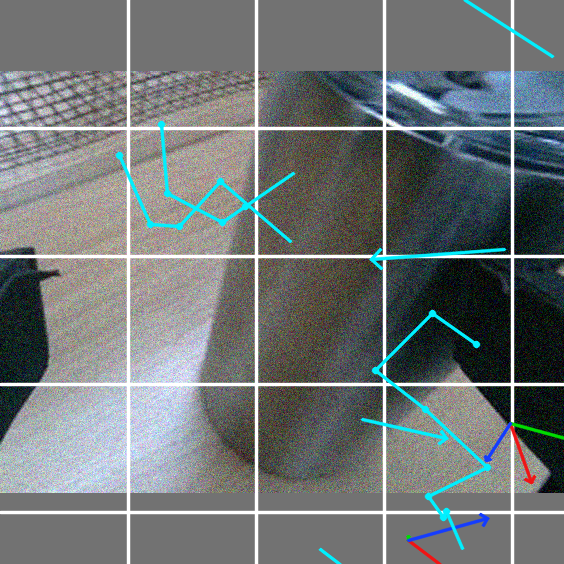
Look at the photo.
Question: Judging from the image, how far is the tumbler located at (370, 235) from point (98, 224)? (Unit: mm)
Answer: The direct distance between the tumbler located at (370, 235) and point (98, 224) works out to 202 millimetres.

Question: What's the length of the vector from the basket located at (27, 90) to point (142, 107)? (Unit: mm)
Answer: The actual distance between the basket located at (27, 90) and point (142, 107) is close to 85 millimetres.

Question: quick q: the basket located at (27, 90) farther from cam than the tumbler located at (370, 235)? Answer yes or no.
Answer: Yes.

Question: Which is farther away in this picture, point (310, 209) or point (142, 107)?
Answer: Between point (310, 209) and point (142, 107), the object deeper in the scene is point (142, 107).

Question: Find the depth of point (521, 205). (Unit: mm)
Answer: The distance from the camera to point (521, 205) comes out to 99 millimetres.

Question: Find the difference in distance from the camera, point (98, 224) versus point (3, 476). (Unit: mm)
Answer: Along the depth axis, point (98, 224) lies beyond point (3, 476) by 92 millimetres.

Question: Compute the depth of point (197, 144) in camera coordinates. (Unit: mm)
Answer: The camera is separated from point (197, 144) by 334 millimetres.

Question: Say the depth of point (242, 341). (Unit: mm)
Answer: The camera sees point (242, 341) at a depth of 160 millimetres.

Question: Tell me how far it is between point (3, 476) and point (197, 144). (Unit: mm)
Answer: The vector from point (3, 476) to point (197, 144) has a length of 240 millimetres.

